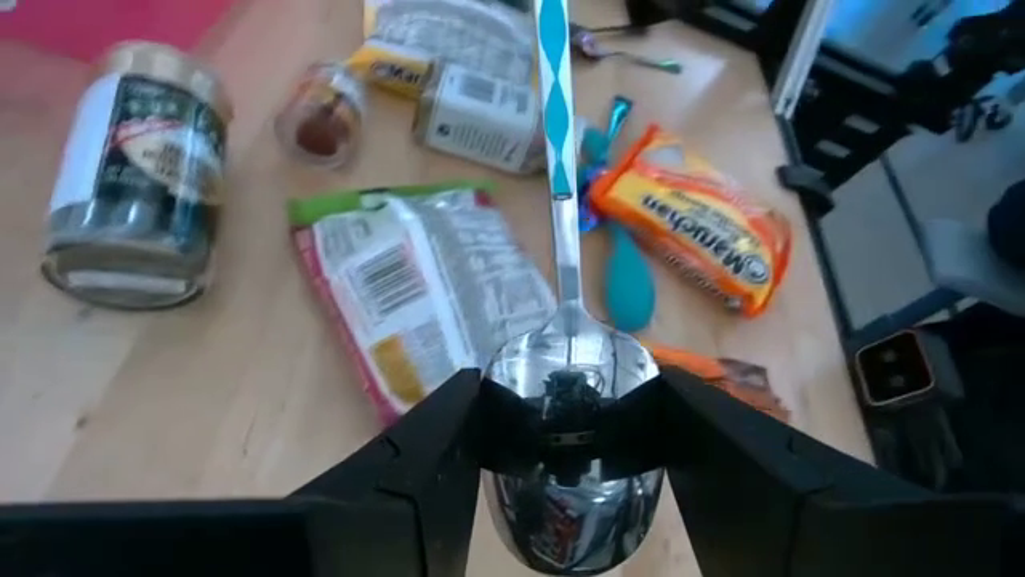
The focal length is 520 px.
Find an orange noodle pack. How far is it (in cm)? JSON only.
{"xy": [691, 217], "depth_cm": 33.9}
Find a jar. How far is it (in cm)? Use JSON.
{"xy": [138, 177], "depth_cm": 19.9}
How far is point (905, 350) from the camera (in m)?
0.332
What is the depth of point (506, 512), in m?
0.100
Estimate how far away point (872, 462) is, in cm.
32.9
